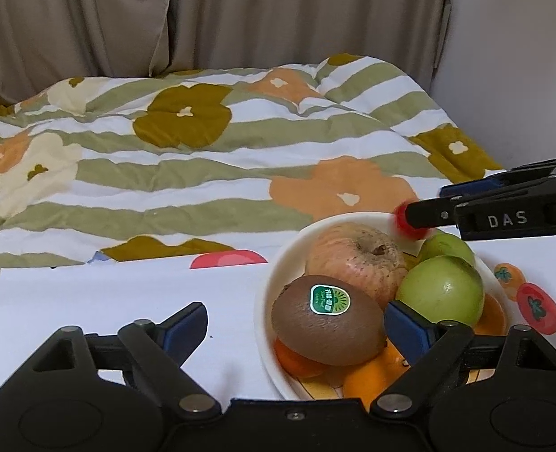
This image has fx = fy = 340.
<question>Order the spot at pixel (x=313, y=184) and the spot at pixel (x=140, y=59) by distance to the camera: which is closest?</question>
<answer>The spot at pixel (x=313, y=184).</answer>
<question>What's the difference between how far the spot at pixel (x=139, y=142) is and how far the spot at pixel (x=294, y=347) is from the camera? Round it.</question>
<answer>0.57 m.</answer>
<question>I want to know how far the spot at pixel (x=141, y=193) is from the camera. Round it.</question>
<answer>0.63 m.</answer>
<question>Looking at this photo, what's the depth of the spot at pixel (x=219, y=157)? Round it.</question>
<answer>0.70 m.</answer>
